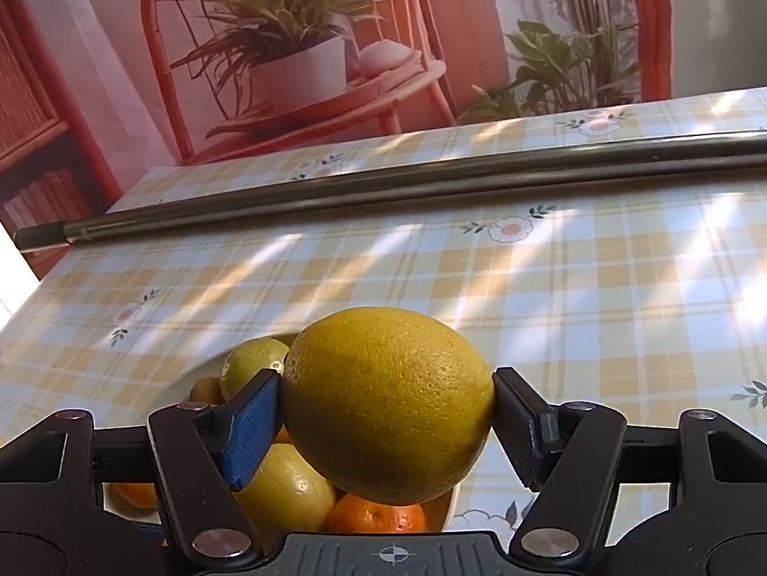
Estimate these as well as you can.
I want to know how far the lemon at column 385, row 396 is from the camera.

Approx. 11.5 cm

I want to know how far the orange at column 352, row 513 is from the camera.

Approx. 20.8 cm

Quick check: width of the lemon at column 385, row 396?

Approx. 4.8 cm

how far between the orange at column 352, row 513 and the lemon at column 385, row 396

Approx. 12.1 cm

